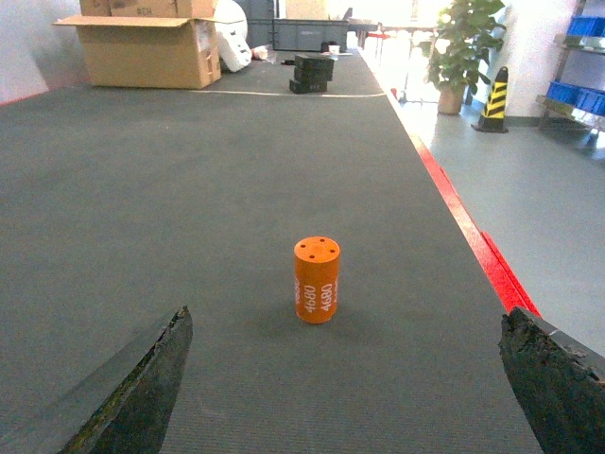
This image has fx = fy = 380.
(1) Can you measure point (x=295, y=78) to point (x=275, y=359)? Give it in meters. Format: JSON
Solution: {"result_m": 1.362}
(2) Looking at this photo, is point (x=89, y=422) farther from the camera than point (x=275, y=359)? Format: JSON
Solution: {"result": false}
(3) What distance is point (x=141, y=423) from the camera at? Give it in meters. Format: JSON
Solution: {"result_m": 0.075}
